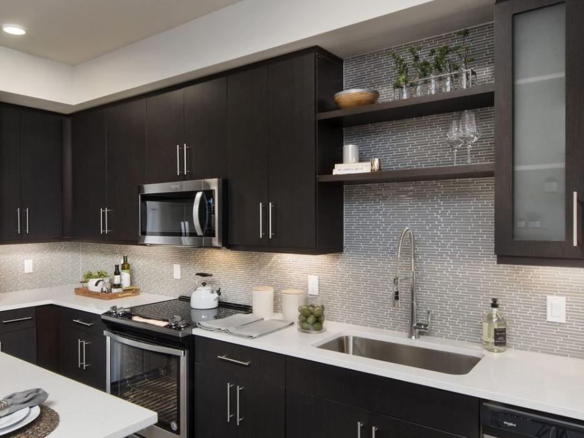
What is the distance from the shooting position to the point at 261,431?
93.2 inches

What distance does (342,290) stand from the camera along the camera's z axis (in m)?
2.76

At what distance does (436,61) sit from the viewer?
231cm

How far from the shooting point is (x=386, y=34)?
7.93 ft

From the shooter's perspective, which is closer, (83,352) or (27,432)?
(27,432)

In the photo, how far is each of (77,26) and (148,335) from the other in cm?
192

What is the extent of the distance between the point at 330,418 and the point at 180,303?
60.4 inches

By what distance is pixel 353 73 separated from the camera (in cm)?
272

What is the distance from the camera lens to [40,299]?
3.43 m

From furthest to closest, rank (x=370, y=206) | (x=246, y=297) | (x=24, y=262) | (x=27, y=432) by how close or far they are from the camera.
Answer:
(x=24, y=262), (x=246, y=297), (x=370, y=206), (x=27, y=432)

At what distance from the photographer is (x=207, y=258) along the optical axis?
11.0 ft

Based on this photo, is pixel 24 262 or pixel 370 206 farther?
pixel 24 262

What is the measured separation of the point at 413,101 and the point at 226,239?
128cm

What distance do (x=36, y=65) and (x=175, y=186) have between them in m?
1.49

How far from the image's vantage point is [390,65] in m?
2.60

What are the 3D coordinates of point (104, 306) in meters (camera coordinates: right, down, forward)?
(-1.30, 0.60, 3.23)

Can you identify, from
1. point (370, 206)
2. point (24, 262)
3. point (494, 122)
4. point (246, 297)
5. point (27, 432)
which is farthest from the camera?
point (24, 262)

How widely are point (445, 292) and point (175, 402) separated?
61.0 inches

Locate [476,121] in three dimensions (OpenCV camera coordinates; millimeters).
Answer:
(798, -431, 2285)

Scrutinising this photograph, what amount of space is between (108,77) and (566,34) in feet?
8.90

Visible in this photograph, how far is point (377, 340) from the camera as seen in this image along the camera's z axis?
251cm

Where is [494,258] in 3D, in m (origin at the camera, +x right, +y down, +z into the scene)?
(0.89, 0.18, 2.33)
